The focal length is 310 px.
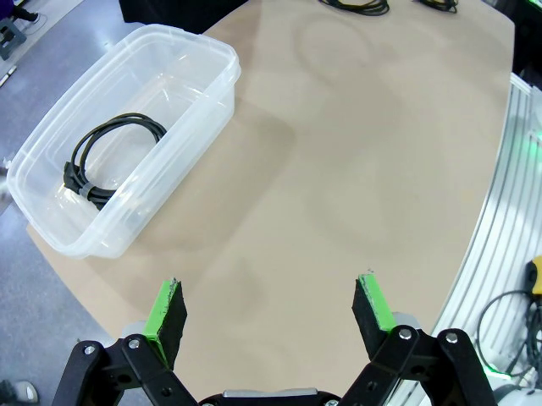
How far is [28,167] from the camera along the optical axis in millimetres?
341

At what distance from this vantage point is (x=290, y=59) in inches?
19.69

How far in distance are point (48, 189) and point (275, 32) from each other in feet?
1.63

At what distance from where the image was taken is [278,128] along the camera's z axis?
448 mm

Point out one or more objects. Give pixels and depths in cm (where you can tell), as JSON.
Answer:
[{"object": "table", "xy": [339, 168], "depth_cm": 42.1}, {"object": "clear bin", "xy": [222, 53]}]

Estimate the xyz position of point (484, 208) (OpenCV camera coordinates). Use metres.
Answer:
(0.459, 0.001, 0.543)

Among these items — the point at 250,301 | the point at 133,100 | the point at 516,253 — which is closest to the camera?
the point at 250,301

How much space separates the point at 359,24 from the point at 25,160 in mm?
653

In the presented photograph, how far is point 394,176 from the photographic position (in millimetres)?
415

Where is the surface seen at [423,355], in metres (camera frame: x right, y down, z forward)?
(0.049, 0.047, 0.082)

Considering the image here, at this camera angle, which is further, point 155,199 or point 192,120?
point 155,199

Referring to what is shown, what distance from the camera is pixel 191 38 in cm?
38.1

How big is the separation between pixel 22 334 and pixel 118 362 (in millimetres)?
1848

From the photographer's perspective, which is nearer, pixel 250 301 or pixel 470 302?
pixel 250 301

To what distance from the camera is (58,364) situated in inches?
44.86

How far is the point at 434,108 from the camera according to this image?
0.46m

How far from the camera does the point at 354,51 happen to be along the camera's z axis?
50.7 cm

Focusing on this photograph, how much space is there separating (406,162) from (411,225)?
3.85 inches
